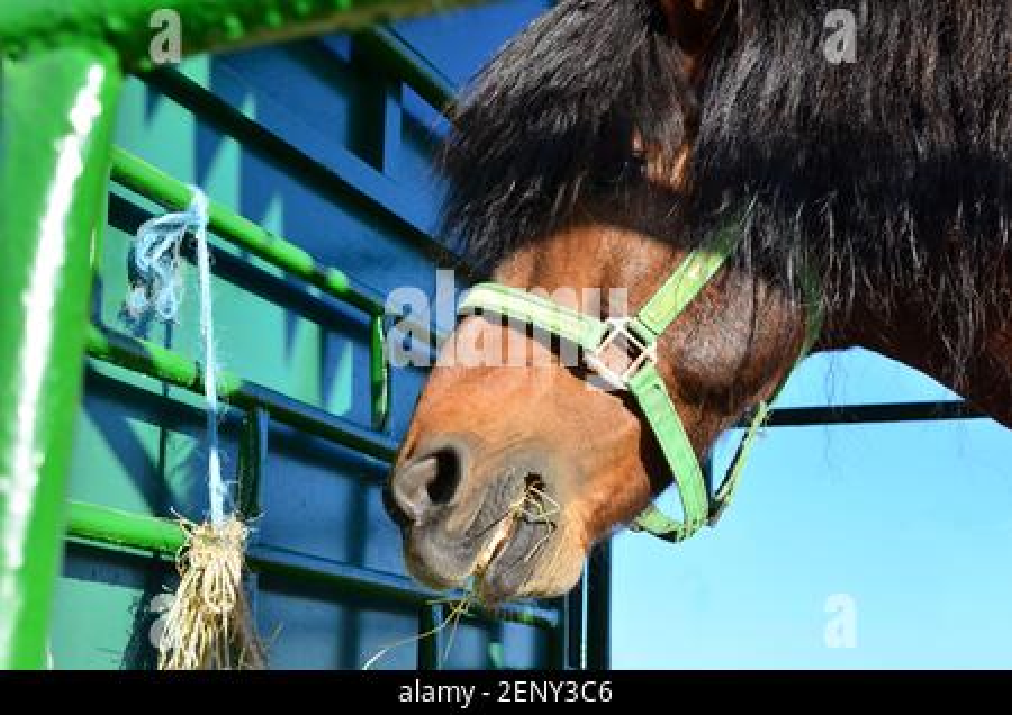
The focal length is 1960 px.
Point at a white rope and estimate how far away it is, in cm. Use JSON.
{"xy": [167, 304], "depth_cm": 189.2}
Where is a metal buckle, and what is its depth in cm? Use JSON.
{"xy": [628, 347], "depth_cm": 180.1}
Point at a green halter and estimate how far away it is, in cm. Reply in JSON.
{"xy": [648, 374], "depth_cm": 180.4}
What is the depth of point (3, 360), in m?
0.985
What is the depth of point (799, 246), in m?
1.837
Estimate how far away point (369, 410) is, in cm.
231.2
